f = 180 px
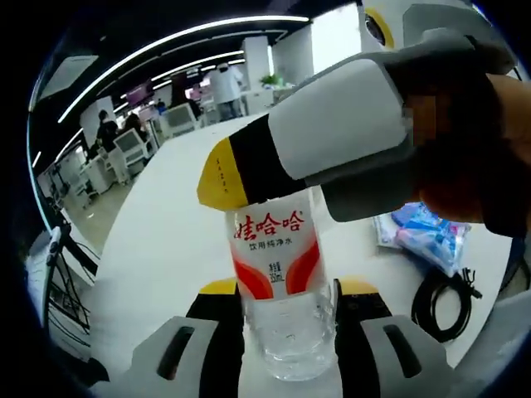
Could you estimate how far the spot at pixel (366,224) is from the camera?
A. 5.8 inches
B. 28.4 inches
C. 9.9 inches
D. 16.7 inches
C. 9.9 inches
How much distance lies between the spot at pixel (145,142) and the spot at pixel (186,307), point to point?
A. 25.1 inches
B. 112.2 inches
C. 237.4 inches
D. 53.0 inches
B. 112.2 inches
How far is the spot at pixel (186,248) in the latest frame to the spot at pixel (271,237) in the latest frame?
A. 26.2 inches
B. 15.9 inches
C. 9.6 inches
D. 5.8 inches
C. 9.6 inches
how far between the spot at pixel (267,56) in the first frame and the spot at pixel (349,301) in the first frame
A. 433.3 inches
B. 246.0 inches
B. 246.0 inches
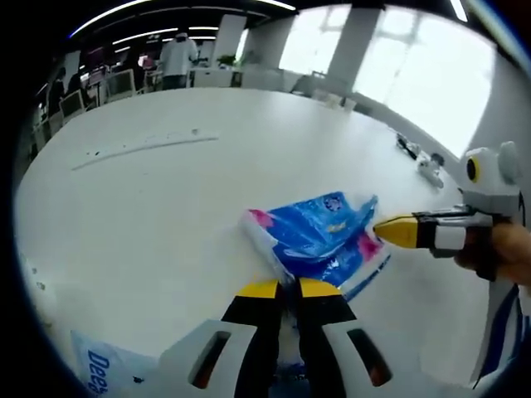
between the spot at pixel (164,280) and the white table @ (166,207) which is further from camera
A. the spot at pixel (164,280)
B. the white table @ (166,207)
B. the white table @ (166,207)
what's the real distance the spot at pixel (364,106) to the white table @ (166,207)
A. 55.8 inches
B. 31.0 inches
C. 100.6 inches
C. 100.6 inches
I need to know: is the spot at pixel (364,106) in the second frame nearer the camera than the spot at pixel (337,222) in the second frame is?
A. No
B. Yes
A. No
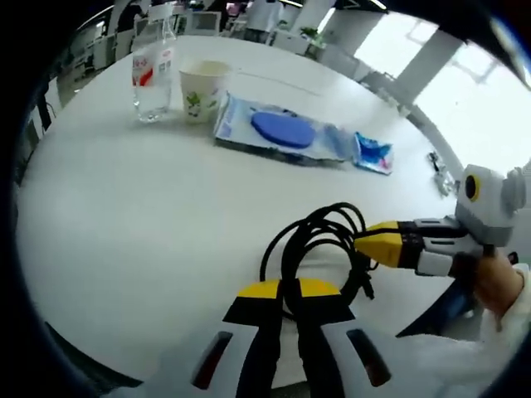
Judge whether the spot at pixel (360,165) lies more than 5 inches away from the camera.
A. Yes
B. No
A. Yes
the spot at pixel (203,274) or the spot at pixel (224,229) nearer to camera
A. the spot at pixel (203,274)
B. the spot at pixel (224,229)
A. the spot at pixel (203,274)
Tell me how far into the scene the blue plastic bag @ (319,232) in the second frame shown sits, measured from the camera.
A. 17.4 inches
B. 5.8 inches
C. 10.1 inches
B. 5.8 inches
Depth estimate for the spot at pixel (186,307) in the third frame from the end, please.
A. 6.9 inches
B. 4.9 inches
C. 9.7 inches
A. 6.9 inches
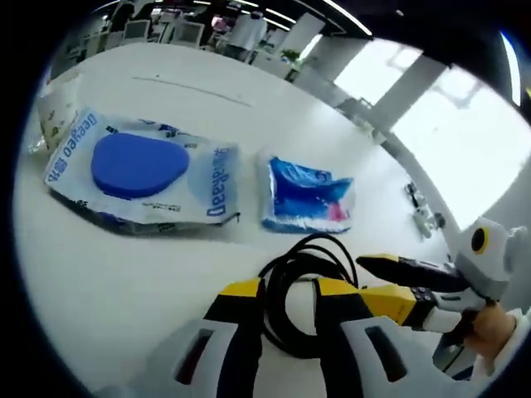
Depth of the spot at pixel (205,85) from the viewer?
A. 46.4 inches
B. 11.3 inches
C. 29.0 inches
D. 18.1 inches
B. 11.3 inches
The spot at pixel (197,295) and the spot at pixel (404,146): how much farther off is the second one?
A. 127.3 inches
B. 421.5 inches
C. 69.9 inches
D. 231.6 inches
C. 69.9 inches
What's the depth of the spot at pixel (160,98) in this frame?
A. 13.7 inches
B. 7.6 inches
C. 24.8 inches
B. 7.6 inches
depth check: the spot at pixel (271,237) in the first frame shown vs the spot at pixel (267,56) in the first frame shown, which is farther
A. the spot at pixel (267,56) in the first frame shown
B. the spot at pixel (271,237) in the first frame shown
A. the spot at pixel (267,56) in the first frame shown
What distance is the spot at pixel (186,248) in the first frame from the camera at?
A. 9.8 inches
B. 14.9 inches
A. 9.8 inches
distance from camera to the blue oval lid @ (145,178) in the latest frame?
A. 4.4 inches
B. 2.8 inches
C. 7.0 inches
A. 4.4 inches
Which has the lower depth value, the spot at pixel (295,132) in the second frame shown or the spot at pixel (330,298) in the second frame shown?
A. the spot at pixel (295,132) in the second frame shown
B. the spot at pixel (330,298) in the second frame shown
B. the spot at pixel (330,298) in the second frame shown
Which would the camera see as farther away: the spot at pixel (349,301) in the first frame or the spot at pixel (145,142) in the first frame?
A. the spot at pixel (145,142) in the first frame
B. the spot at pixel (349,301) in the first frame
A. the spot at pixel (145,142) in the first frame
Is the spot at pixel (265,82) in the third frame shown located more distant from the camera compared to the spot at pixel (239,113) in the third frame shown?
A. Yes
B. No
A. Yes
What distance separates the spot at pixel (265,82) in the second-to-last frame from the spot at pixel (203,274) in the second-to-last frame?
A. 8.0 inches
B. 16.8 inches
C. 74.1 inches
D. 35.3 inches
B. 16.8 inches
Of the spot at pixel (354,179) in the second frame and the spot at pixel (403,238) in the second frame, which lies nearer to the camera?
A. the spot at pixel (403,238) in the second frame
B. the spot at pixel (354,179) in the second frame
A. the spot at pixel (403,238) in the second frame
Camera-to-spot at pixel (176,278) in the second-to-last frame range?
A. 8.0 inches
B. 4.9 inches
B. 4.9 inches
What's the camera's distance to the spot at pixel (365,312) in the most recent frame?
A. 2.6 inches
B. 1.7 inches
A. 2.6 inches
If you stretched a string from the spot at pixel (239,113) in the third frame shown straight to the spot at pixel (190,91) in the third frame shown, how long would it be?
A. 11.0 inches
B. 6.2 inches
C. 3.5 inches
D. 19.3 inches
C. 3.5 inches
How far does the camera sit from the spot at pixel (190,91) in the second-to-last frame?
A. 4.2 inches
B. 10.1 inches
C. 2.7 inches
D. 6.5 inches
D. 6.5 inches
